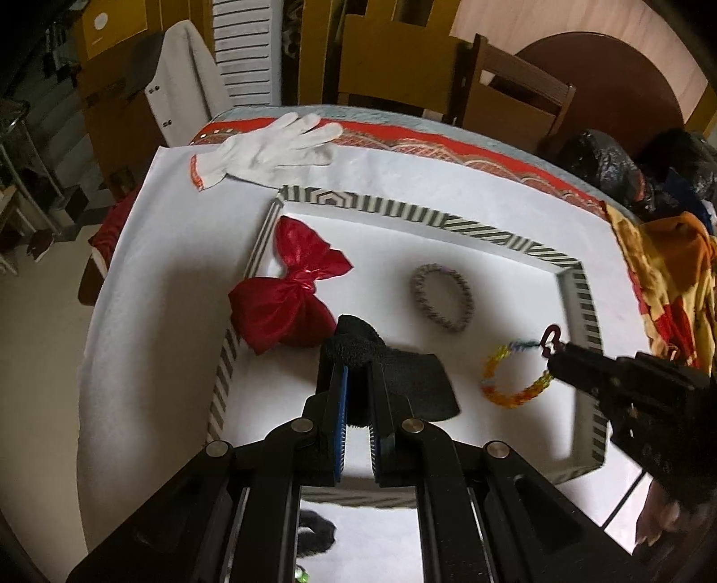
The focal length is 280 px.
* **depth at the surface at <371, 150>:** 31.3 cm
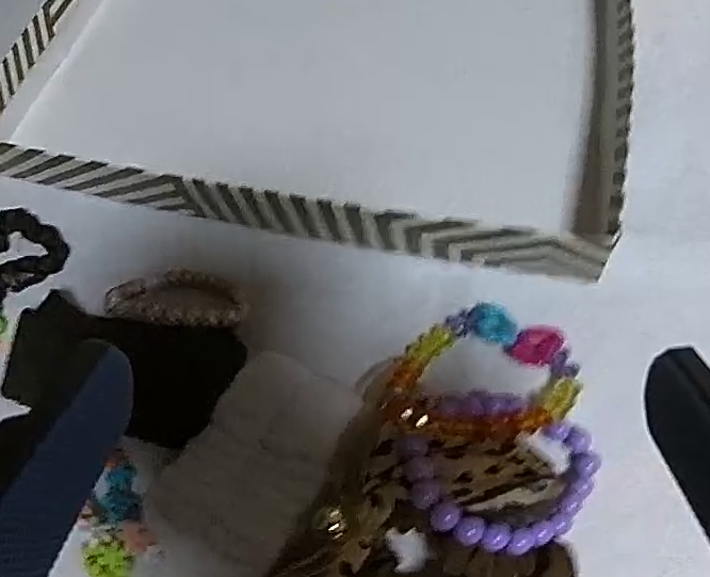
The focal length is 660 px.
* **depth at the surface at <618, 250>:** 26.3 cm
